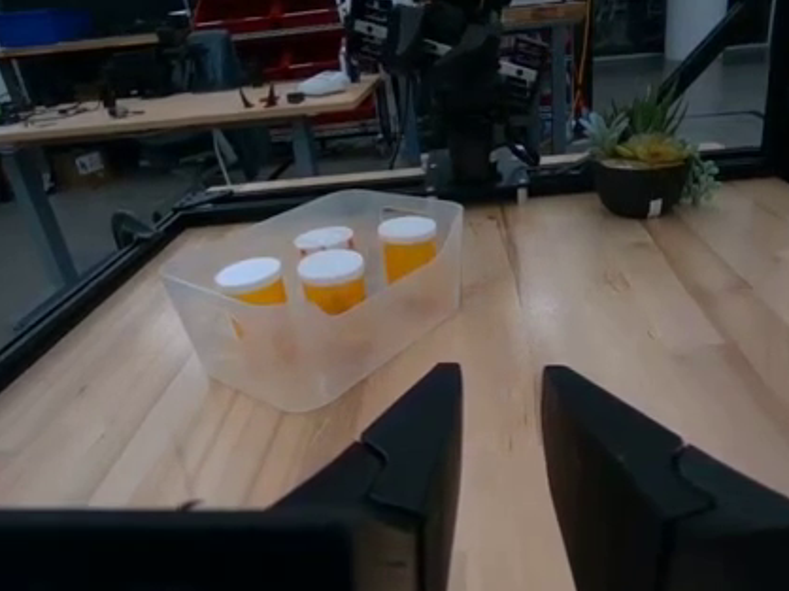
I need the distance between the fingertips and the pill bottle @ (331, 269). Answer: 32.7 centimetres
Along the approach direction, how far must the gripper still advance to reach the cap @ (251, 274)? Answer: 30.3 centimetres
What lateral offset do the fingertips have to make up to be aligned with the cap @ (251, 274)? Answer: Left: 15.2 centimetres
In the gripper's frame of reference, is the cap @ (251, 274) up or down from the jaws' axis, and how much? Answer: Down: 7.6 centimetres
